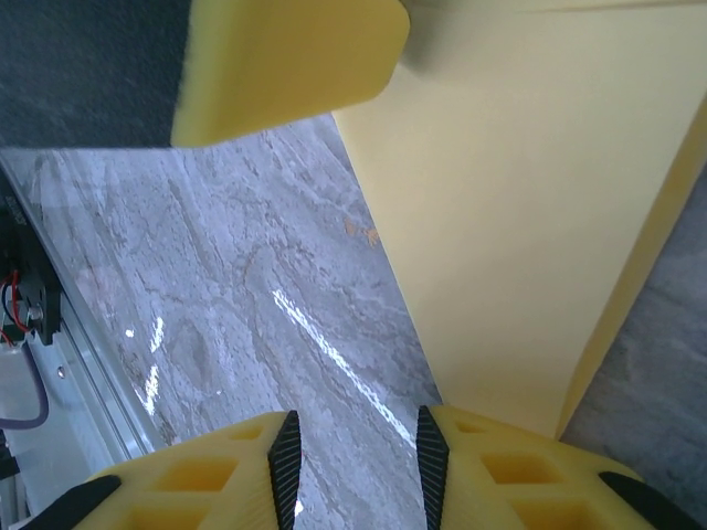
how far is the sheet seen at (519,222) off the gripper centerline, left or right?
Answer:
Right 28 millimetres
What's the end-effector-frame vertical offset between the gripper's line and the sheet?
Answer:
Up 46 millimetres
Compute the depth of the sheet in camera coordinates.
Answer:
About 76 millimetres
